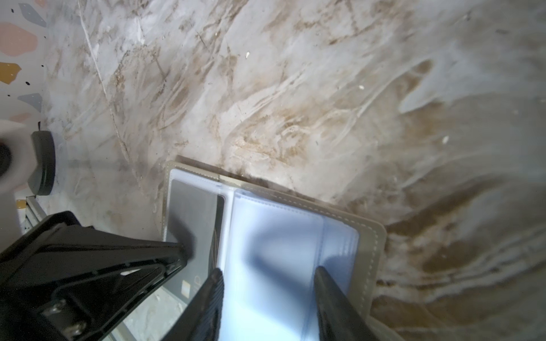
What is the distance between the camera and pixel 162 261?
130 millimetres

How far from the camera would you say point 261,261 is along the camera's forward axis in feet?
0.372

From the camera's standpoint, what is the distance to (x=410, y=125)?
0.272 feet

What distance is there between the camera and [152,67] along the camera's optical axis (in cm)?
18.4

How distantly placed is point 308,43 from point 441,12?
0.185 feet

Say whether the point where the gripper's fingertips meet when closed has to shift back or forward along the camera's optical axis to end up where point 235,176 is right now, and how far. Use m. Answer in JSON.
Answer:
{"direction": "forward", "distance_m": 0.037}

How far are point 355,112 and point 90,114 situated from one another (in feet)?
1.097

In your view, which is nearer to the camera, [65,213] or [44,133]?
[65,213]

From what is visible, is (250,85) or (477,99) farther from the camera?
(250,85)

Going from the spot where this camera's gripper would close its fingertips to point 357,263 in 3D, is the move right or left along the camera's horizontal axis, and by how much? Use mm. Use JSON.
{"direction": "right", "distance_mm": 43}

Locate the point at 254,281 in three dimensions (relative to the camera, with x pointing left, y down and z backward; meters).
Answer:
(0.009, 0.064, -0.116)

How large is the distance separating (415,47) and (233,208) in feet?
0.392

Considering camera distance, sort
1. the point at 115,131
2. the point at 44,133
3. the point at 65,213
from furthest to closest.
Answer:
the point at 44,133 > the point at 115,131 > the point at 65,213

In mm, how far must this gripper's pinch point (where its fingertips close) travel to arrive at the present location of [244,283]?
33

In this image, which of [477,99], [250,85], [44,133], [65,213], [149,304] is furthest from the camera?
[44,133]

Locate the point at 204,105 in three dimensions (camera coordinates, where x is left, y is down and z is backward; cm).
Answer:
(5.0, -4.6, -14.7)

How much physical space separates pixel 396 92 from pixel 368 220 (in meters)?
0.056

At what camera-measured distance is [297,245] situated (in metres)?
0.103

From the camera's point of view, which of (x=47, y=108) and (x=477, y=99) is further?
(x=47, y=108)

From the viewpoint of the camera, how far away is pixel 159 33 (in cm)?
17.8

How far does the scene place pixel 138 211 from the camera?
0.196 meters

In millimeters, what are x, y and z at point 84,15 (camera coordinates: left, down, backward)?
(260, -203, -270)

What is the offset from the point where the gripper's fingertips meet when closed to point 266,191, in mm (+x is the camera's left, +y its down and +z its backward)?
(0, -38, -23)

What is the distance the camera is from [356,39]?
0.094 m

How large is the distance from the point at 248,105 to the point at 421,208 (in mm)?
106

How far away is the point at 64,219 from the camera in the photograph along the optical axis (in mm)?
150

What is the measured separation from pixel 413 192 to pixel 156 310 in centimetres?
22.5
